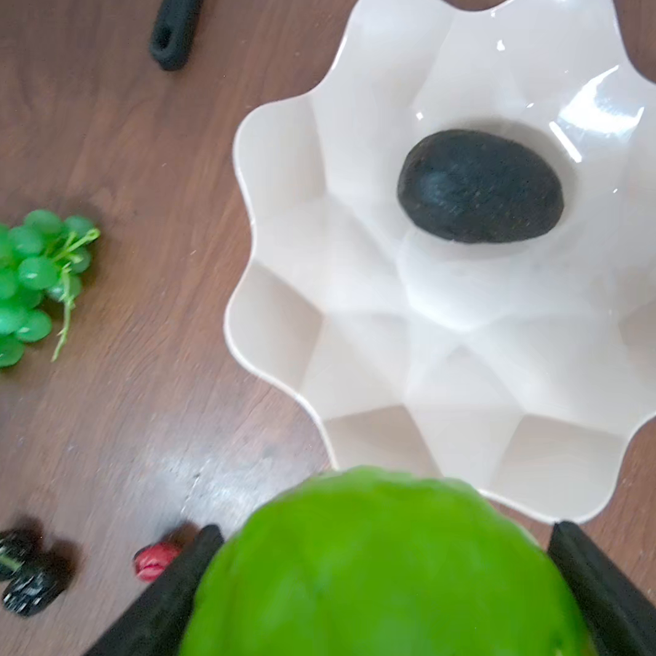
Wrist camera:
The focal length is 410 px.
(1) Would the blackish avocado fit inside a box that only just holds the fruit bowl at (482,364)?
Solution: Yes
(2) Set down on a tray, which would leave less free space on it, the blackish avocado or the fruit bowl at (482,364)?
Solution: The fruit bowl
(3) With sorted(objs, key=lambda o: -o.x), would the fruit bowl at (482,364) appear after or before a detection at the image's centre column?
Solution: Before
